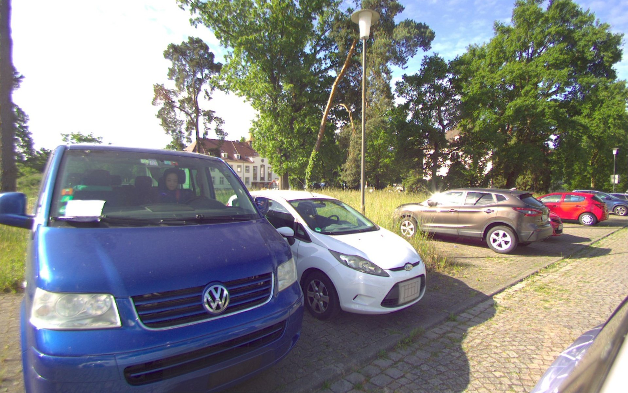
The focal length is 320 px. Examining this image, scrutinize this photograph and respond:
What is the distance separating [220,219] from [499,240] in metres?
7.81

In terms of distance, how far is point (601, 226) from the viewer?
13.7 metres

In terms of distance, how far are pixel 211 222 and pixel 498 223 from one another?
8.11m

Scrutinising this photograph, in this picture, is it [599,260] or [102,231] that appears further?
[599,260]

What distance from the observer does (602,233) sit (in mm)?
11519

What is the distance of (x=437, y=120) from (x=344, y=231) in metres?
40.3

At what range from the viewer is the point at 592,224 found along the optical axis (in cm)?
1469

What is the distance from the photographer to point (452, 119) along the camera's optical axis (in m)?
42.8

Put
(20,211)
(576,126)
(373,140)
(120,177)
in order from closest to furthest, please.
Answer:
(20,211) < (120,177) < (576,126) < (373,140)

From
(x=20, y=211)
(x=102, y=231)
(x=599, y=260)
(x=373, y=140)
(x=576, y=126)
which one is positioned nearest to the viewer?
(x=102, y=231)

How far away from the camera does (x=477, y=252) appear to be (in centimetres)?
800

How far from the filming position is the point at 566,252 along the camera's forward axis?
8055mm

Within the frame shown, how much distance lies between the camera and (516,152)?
41.2 metres

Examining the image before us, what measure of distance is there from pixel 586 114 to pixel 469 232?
1660 inches

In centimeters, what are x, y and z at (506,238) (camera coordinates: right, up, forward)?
(497, -112, 820)

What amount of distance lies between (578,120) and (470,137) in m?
12.6

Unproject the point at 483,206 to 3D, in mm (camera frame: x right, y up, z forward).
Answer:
(4535, -351, 8463)

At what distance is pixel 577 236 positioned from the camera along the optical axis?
10.7m

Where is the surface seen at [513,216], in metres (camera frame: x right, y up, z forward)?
(4.98, -0.55, 7.93)

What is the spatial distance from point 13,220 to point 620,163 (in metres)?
84.1

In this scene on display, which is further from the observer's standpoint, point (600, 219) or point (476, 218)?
point (600, 219)

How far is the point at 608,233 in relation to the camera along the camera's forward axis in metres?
11.7

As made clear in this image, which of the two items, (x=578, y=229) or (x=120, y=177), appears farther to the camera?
(x=578, y=229)
